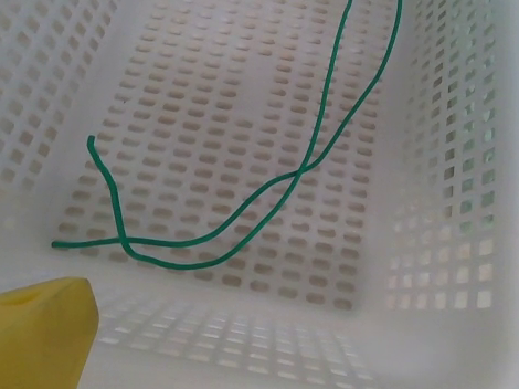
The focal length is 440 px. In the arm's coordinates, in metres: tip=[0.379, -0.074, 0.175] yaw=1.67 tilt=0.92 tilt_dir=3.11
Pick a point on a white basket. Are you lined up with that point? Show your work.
White basket: at (482, 96)
Where the gripper would land if lowered straight down: (263, 334)
Error right in the image: about 0.095 m
Error up in the image: about 0.104 m
Image right, in the arm's axes = (cos(yaw), sin(yaw)) = (cos(1.67), sin(1.67)) = (-0.099, 0.995)
Image up, in the arm's axes = (-sin(yaw), cos(yaw)) = (-0.995, -0.099)
Move = error right * image right + error up * image up = 0.095 * (-0.099, 0.995) + 0.104 * (-0.995, -0.099) = (-0.113, 0.084) m
Target = tip + move = (0.379, -0.074) + (-0.113, 0.084) = (0.266, 0.010) m
Length of the move = sqrt((-0.113)^2 + 0.084^2) = 0.141 m
Lined up (within 0.02 m)? 0.141 >= 0.02, so no
